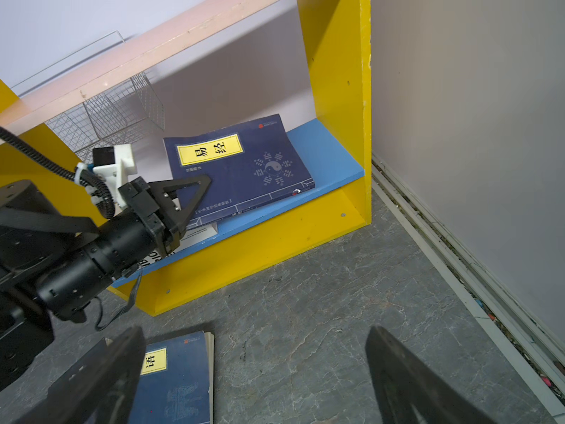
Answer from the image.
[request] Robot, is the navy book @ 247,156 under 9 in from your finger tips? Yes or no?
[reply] no
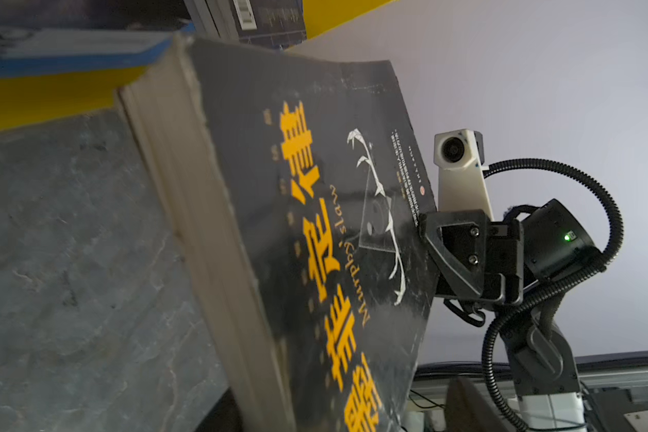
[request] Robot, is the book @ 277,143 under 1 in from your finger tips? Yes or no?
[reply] no
